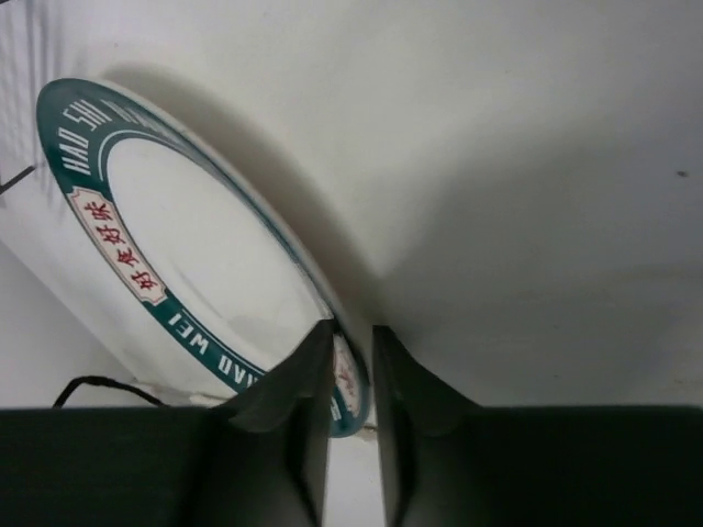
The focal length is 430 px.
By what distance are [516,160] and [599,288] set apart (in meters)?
0.032

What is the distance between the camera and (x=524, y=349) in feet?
0.370

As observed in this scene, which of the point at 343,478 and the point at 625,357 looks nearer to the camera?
the point at 625,357

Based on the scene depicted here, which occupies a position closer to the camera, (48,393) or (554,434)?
(554,434)

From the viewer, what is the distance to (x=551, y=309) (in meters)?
0.099

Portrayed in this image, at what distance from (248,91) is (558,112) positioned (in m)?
0.078

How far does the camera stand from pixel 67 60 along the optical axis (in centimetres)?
16.4

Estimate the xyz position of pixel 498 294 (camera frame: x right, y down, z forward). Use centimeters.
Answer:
(3.4, 0.6, 10.6)

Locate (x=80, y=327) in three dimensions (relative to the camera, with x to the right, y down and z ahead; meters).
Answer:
(-0.514, 0.109, 0.789)

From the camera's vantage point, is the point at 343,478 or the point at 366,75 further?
the point at 343,478

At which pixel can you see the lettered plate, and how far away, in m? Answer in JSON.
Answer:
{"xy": [199, 253], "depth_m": 0.188}

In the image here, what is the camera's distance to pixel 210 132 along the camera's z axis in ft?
0.447

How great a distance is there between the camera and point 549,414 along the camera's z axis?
0.034 meters

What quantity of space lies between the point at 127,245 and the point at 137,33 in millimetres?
134

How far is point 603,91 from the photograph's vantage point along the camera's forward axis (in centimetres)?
6.6

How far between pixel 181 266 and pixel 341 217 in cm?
12.1

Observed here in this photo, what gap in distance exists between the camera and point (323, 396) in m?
0.098

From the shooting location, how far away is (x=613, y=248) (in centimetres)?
8.1
